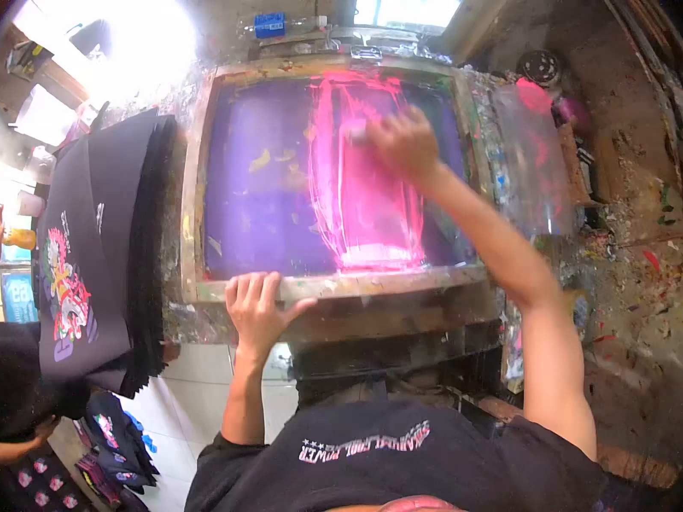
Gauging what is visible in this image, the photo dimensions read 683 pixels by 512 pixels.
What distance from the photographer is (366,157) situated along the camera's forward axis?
1.450ft

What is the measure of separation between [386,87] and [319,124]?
0.166 metres

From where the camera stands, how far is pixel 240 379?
0.366 metres

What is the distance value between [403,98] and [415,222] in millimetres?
263

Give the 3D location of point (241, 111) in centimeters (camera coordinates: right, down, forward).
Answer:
(-19.5, -28.2, 42.8)

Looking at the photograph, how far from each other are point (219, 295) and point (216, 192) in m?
0.181

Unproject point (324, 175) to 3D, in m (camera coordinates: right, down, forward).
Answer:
(-0.030, -0.139, 0.440)

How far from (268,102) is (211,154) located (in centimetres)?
14.9

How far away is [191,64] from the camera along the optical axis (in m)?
0.424

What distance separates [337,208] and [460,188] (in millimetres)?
203

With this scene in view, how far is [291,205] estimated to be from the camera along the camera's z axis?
43.3 cm

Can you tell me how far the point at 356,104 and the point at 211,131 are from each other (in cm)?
28.6

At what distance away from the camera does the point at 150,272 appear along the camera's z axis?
1.263 ft

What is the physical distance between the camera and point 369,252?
17.32 inches

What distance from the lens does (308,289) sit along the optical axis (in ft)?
1.283

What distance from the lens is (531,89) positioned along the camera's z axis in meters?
0.457

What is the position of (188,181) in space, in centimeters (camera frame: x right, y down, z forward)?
(-26.0, -12.6, 38.0)

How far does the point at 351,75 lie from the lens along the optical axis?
17.29 inches
